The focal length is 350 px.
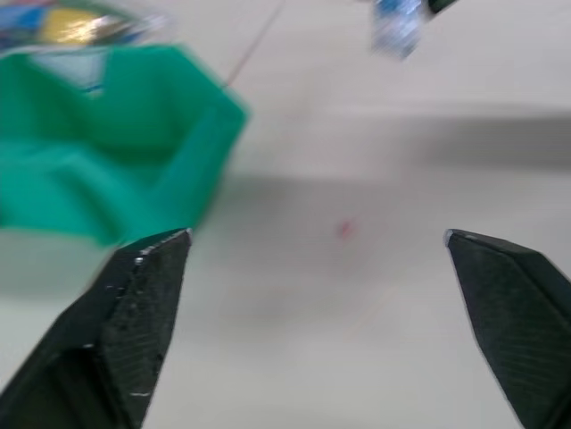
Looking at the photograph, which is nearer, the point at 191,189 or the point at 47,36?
the point at 191,189

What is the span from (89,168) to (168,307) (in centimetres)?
11.3

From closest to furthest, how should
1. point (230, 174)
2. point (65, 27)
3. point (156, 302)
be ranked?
point (156, 302)
point (230, 174)
point (65, 27)

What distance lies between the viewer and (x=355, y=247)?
0.19 metres

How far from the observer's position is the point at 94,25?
1.127 ft

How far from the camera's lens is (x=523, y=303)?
6.8cm

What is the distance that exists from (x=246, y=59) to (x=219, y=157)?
208mm

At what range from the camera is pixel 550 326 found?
0.201 ft

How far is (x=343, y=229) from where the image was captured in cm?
20.5

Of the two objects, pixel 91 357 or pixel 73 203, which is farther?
pixel 73 203

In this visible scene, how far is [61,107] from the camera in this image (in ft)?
0.89

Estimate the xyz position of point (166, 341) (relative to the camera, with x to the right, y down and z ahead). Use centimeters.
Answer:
(-2.7, 2.9, 8.0)

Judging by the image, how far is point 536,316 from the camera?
2.55 inches

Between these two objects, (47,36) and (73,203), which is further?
(47,36)

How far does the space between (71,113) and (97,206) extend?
0.451ft

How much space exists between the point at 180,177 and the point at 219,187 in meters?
0.04

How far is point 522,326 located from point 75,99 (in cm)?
30.9

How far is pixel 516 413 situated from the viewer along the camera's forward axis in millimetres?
71

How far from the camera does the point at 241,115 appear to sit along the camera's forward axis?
0.819 ft

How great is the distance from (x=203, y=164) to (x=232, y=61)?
0.22 m

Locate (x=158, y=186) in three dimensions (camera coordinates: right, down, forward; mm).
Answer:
(-67, -15, 186)

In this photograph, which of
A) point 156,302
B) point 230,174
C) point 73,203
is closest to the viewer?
point 156,302

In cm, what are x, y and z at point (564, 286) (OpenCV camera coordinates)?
(5.2, 1.3, 6.5)
